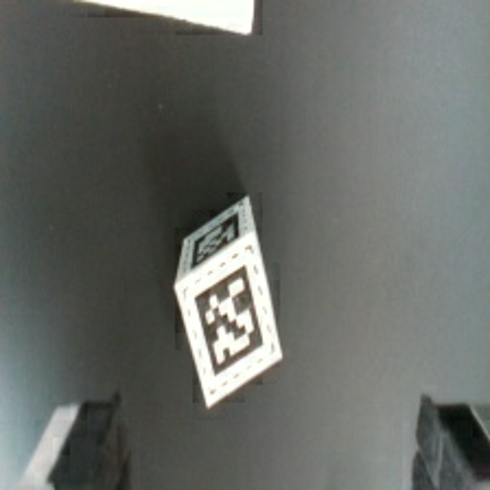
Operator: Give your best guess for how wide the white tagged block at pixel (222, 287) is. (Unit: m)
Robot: Just about 0.031 m.
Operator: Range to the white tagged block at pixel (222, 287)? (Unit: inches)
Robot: Looks like 4.9 in.
